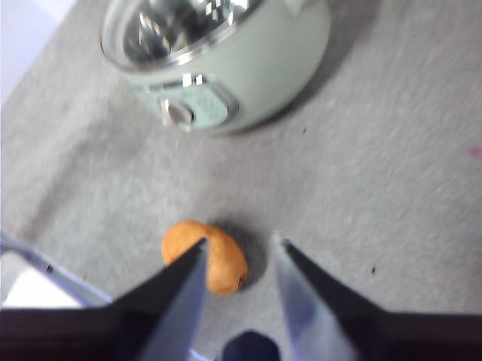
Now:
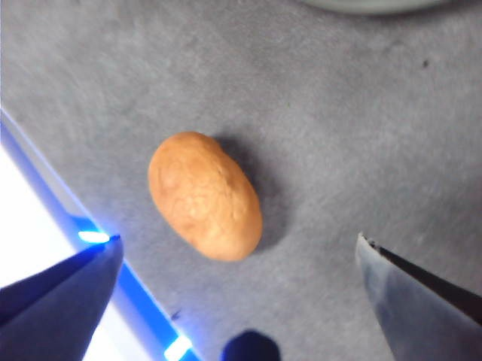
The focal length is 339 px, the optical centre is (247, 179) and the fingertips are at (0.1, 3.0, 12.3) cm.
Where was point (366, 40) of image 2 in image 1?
[269, 135]
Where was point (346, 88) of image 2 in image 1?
[268, 162]
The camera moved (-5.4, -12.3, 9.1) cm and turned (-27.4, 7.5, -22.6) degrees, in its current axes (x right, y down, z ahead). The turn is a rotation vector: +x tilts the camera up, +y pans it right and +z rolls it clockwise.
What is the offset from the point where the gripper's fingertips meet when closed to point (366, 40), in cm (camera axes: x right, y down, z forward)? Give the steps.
In image 1: (269, 135)
Lens distortion: small
With the camera's turn undone = (269, 135) rotated by (27.4, -7.5, 22.6) degrees = (279, -45)
Shift in x = 279 - 366 = -87 px
Pixels from centre = 279 - 247 = 32 px
Depth = (focal length * move right - pixels from centre * move ahead) / shift = (339 * (-5.4) - 32 * 9.1) / (-87) = (-1830.6 - 291.2) / (-87) = -2121.8 / (-87) = 24.4 cm
Right of the camera = (x - centre x) * depth / focal length = (366 - 247) * 24.4 / 339 = 8.6 cm
Down from the camera = (y - centre y) * depth / focal length = (40 - 179) * 24.4 / 339 = -10.0 cm
Offset = (right, down, depth) - fingertips = (8.6, -10.0, 24.4) - (0.1, 3.0, 12.3) = (8.5, -13.0, 12.1) cm
Would the fingertips close on that exact spot? no
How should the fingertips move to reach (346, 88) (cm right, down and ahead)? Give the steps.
In image 1: (268, 162)
Lens distortion: small
With the camera's turn undone = (268, 162) rotated by (27.4, -7.5, 22.6) degrees = (265, -12)
Shift in y = -12 - 88 = -100 px
Pixels from centre = -12 - 179 = -191 px
Depth = (focal length * move down - pixels from centre * move ahead) / shift = (339 * (-12.3) - (-191) * 9.1) / (-100) = (-4169.7 - (-1738.1)) / (-100) = -2431.6 / (-100) = 24.3 cm
Right of the camera = (x - centre x) * depth / focal length = (346 - 247) * 24.3 / 339 = 7.1 cm
Down from the camera = (y - centre y) * depth / focal length = (88 - 179) * 24.3 / 339 = -6.5 cm
Offset = (right, down, depth) - fingertips = (7.1, -6.5, 24.3) - (0.1, 3.0, 12.3) = (7.0, -9.5, 12.0) cm
Would the fingertips close on that exact spot? no
